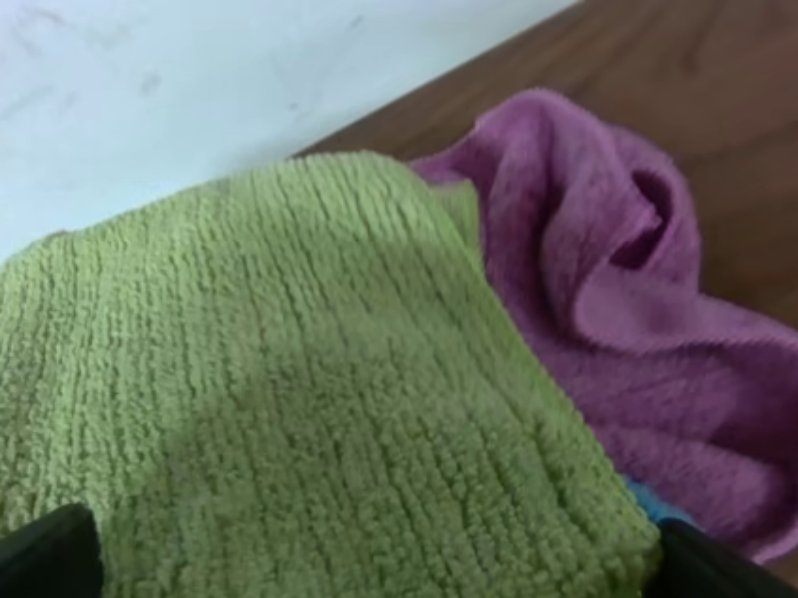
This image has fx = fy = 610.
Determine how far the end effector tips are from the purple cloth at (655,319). 11.7 cm.
